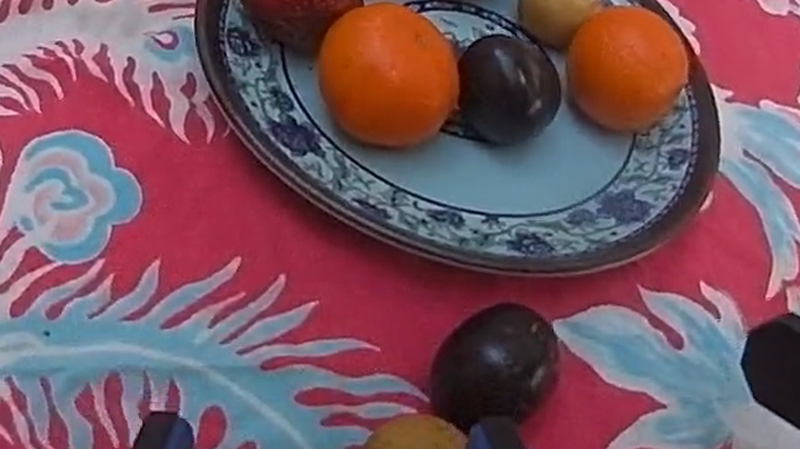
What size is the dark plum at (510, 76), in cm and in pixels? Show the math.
Actual span ≈ 2.9 cm
Edges: (497, 147), (518, 34)
Span in the image = √((518 - 497)² + (147 - 34)²) = 115 px
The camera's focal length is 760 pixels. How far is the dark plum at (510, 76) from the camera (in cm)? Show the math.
Distance from the camera = focal length · actual span / span in the image = 760 · 2.9 / 115 = 19.2 cm
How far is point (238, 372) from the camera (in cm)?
15.0
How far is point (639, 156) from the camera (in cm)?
19.6
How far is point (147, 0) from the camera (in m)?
0.202
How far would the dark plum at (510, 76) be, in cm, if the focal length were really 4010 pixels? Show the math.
Distance from the camera = focal length · actual span / span in the image = 4010 · 2.9 / 115 = 101.1 cm
